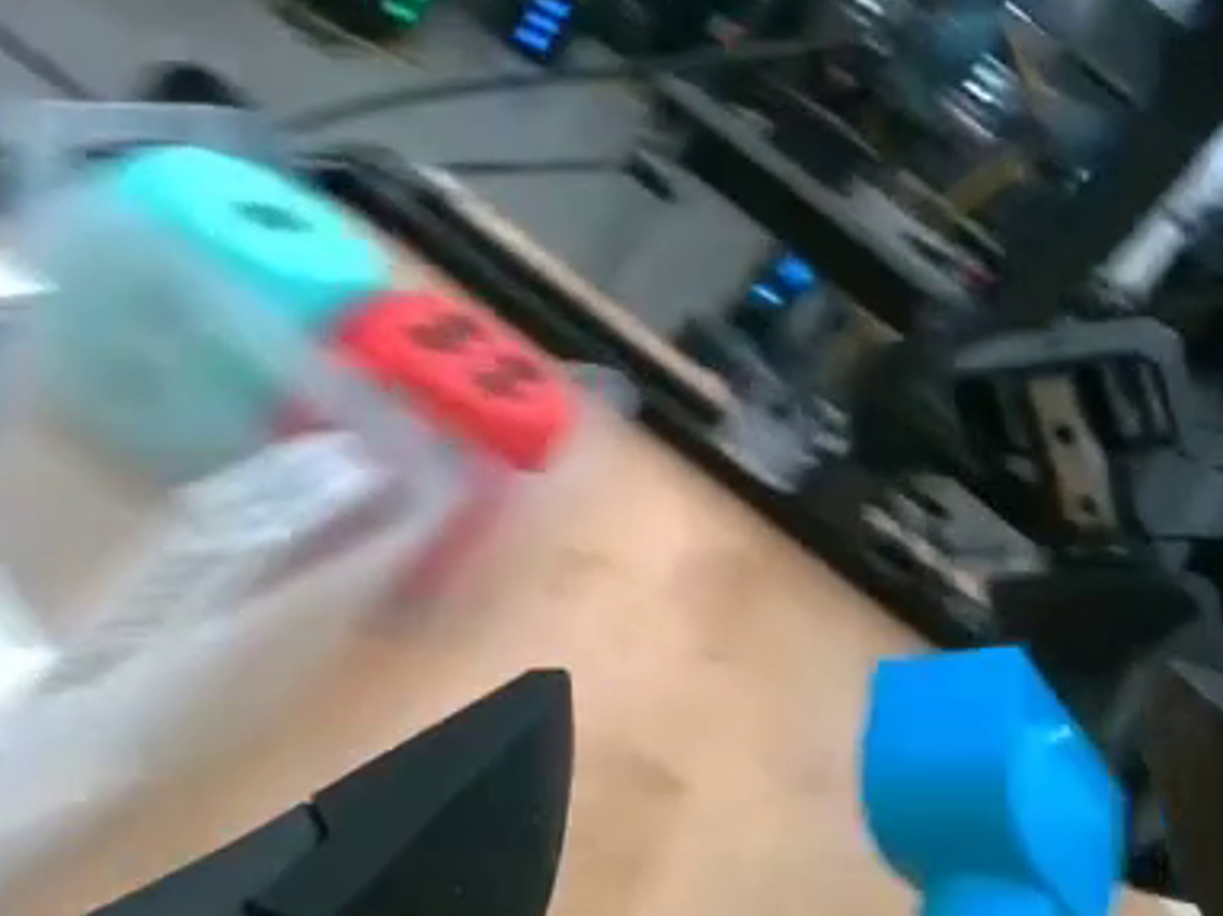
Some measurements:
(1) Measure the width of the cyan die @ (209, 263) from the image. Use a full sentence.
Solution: The width across the cyan die @ (209, 263) works out to 83 mm.
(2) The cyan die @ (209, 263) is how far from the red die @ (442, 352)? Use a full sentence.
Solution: The Euclidean distance from the red die @ (442, 352) to the cyan die @ (209, 263) measures 72 mm.
